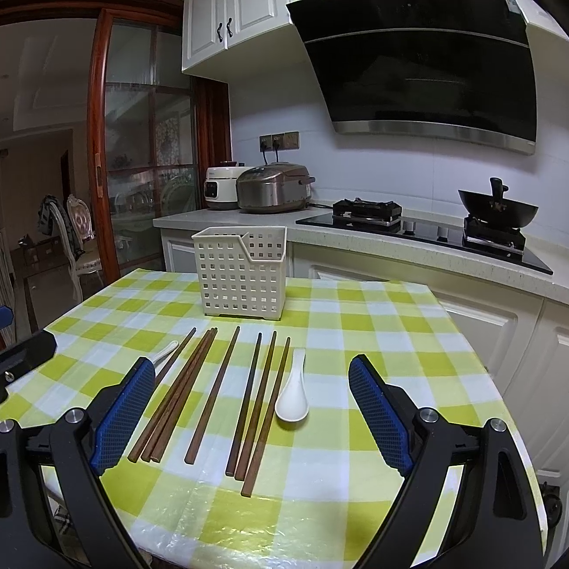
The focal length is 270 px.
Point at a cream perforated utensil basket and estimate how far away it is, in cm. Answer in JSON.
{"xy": [240, 263], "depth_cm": 43.3}
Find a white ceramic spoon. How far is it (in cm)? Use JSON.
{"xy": [290, 405], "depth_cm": 25.3}
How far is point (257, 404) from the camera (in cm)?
28.7
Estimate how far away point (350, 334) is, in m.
0.412
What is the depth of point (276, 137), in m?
1.311
